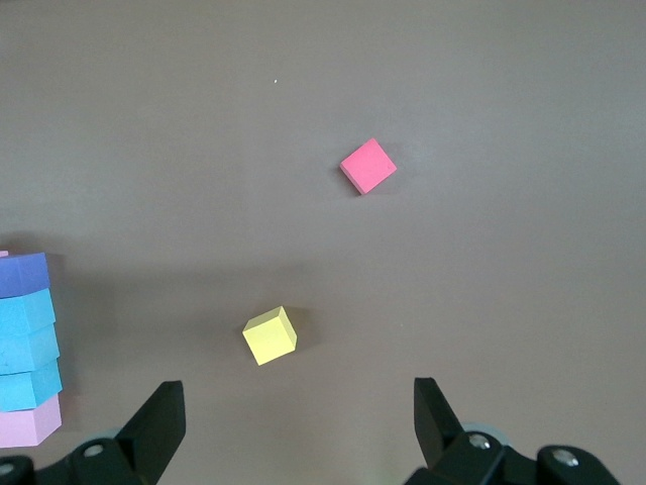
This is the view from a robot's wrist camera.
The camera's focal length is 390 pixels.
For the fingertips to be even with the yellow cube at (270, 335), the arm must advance 16.7 inches.
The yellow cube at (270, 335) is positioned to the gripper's left.
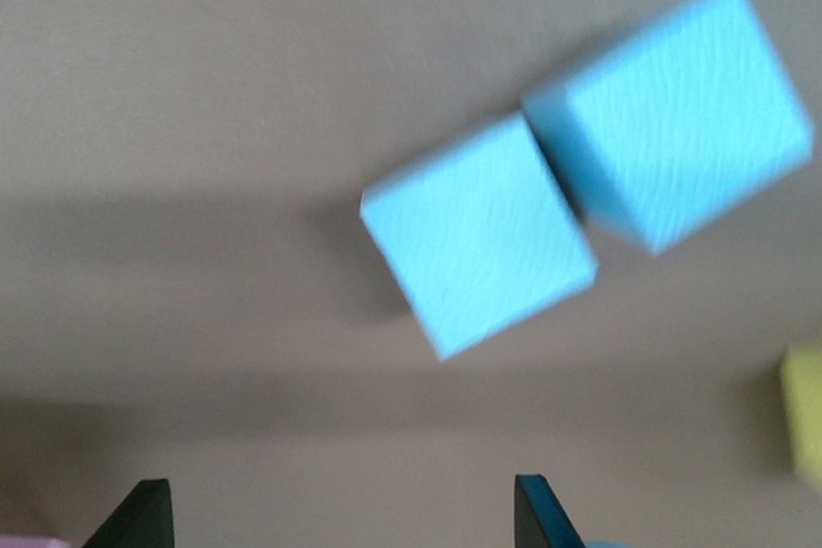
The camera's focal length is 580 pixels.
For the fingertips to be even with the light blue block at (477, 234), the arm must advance 1.3 inches.
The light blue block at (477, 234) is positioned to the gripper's right.
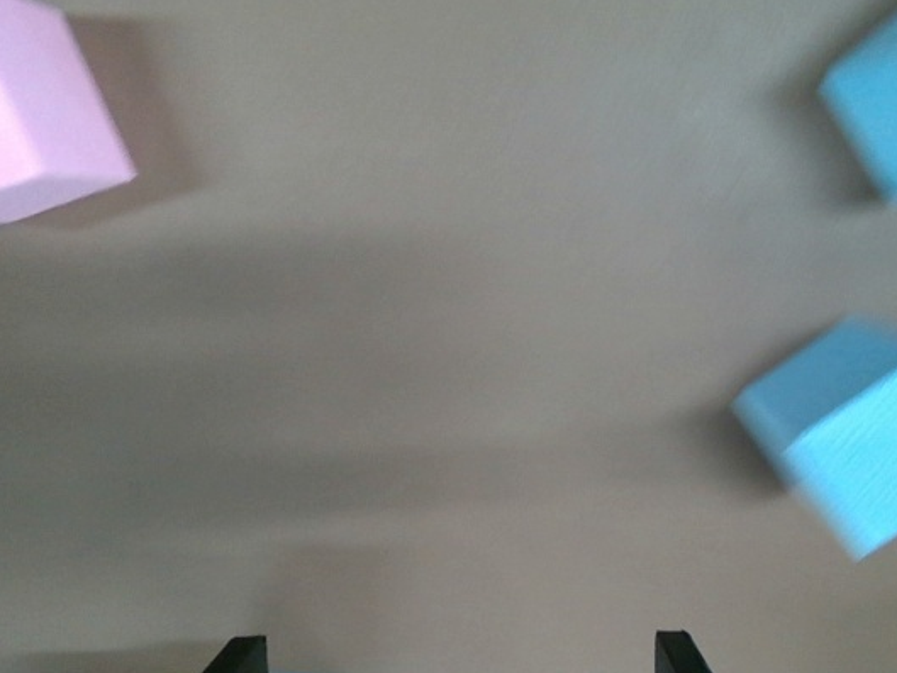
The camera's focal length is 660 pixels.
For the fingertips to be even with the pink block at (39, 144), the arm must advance 2.6 inches.
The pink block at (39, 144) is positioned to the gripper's left.
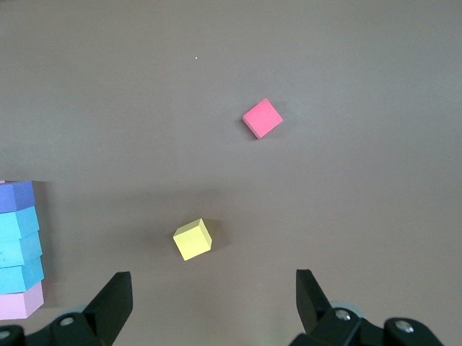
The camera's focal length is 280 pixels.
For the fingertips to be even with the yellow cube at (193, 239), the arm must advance 16.7 inches.
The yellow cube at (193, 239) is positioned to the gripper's left.
